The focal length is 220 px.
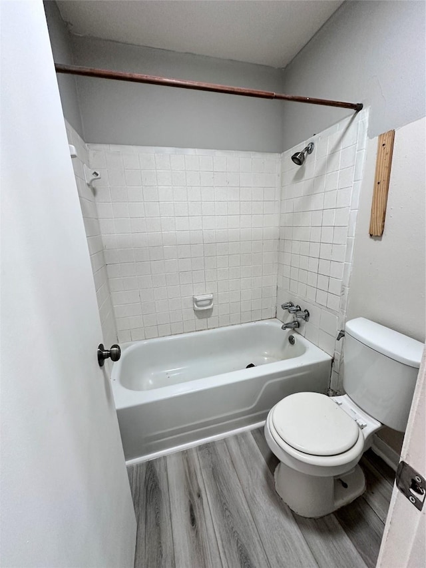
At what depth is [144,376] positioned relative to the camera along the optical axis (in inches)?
72.3

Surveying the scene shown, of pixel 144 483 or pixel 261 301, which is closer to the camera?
pixel 144 483

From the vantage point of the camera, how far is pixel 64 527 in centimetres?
41

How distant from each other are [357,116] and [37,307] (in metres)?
1.67

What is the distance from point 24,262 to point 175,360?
1.74 meters

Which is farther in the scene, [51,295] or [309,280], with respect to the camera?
[309,280]

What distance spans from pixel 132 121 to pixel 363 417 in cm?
228

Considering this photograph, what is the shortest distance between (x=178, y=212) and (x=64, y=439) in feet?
5.22

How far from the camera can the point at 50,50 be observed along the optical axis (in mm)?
544

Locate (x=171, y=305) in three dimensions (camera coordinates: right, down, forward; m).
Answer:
(-0.36, 0.19, 1.93)

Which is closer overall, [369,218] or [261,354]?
[369,218]

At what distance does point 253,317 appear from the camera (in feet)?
7.16

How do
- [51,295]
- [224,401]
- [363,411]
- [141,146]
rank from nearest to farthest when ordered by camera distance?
[51,295] < [363,411] < [224,401] < [141,146]

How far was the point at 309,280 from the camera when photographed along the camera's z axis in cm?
171

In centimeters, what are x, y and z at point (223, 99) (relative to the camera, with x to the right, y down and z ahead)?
(8, -141, 171)

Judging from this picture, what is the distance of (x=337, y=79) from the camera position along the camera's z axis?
133cm

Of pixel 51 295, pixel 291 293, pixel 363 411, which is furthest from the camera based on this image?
pixel 291 293

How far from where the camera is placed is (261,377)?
1416 mm

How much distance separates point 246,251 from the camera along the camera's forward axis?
2.00 meters

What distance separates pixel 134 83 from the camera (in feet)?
5.07

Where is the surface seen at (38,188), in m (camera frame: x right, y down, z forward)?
(-0.33, -0.18, 0.43)

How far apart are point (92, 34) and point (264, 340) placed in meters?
2.56

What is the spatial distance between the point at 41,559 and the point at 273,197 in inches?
84.7
